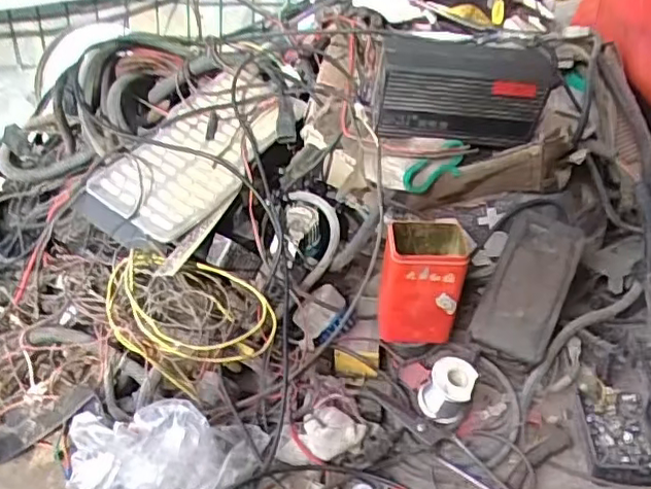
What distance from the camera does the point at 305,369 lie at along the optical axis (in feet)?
2.452

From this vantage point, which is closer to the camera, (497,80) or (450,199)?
(497,80)

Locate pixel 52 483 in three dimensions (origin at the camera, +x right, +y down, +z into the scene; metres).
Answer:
(-0.287, 0.251, 0.669)

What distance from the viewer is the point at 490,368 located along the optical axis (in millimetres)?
776

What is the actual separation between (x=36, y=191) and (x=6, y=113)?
251mm

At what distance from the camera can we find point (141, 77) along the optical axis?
34.26 inches

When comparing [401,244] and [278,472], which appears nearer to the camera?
[278,472]

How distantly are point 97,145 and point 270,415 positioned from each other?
0.414 meters

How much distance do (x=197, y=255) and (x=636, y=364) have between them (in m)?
0.542

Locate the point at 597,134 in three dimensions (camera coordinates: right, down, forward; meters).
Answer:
(0.348, -0.141, 0.819)

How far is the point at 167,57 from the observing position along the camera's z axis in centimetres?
82.8

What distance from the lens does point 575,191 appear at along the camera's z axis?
0.915 m

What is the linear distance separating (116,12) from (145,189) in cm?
43.0

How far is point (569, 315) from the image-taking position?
872mm

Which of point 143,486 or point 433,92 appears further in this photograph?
point 433,92

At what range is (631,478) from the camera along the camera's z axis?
25.20 inches

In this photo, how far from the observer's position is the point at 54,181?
35.76 inches

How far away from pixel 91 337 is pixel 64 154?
322mm

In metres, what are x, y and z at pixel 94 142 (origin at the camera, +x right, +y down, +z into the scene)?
(-0.300, -0.132, 0.827)

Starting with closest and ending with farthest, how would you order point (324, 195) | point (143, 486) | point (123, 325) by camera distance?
point (143, 486), point (123, 325), point (324, 195)

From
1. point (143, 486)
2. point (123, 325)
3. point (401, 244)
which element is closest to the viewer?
point (143, 486)

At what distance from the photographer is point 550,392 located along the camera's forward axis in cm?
74.7

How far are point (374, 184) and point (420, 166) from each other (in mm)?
60
